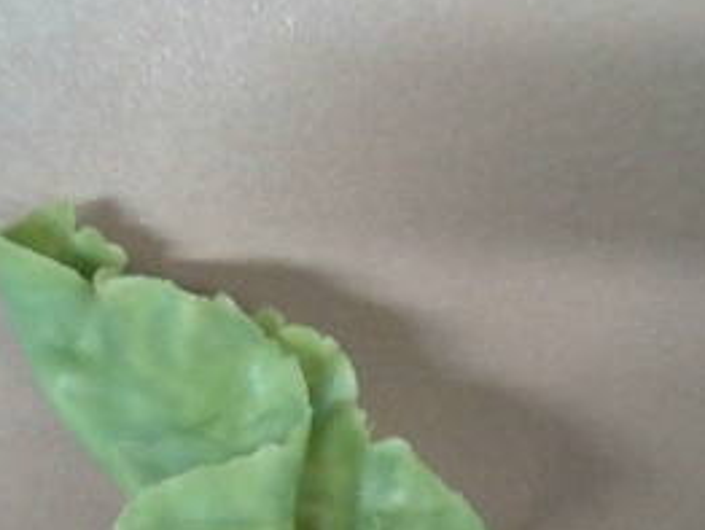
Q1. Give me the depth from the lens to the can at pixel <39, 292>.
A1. Not in view.

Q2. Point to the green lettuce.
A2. <254, 504>

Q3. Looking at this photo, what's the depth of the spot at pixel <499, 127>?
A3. About 16.9 centimetres.

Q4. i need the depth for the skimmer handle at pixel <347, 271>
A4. No skimmer handle in this image.

